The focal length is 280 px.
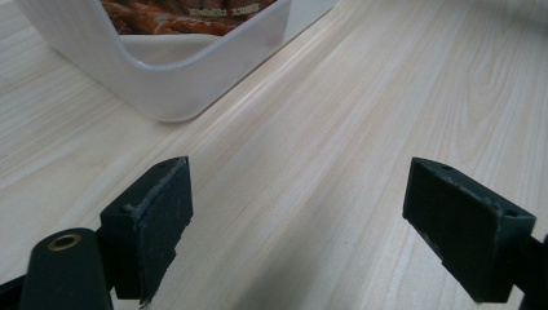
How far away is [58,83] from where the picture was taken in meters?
0.175

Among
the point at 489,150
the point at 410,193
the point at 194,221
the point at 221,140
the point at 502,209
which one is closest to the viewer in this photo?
the point at 502,209

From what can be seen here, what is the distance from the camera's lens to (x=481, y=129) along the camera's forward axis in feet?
0.667

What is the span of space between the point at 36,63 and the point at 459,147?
0.940 feet

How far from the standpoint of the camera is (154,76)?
12.3cm

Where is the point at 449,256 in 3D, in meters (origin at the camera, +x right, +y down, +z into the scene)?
(0.047, 0.027, 0.075)

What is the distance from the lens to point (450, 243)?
2.93 inches

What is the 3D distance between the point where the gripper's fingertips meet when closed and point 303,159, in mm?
56

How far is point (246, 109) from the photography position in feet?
0.604

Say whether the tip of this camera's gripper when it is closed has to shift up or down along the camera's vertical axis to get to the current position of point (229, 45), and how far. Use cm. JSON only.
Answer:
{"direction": "up", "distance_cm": 6.4}

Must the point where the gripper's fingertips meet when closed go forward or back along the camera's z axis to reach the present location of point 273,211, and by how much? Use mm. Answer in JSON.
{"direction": "forward", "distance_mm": 36}

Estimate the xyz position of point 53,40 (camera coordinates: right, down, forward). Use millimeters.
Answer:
(-137, -71, 173)

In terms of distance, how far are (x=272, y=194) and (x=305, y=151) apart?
0.036 m

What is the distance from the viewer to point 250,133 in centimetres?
17.4

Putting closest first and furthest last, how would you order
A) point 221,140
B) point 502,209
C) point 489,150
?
point 502,209 → point 221,140 → point 489,150

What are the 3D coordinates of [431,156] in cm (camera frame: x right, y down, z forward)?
(10.3, 0.1, 18.3)

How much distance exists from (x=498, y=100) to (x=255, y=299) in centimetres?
23.9

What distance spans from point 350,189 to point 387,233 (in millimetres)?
30

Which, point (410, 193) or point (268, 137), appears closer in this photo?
point (410, 193)

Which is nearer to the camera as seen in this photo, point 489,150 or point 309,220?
point 309,220

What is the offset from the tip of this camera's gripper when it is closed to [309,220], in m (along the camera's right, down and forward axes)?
(0.009, 0.027, 0.036)

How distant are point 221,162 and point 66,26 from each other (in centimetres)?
10.2

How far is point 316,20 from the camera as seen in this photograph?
0.240 meters

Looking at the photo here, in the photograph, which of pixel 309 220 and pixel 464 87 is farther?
pixel 464 87

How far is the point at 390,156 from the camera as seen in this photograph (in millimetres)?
179

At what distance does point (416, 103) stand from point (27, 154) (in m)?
0.248

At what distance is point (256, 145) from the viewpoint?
0.559 feet
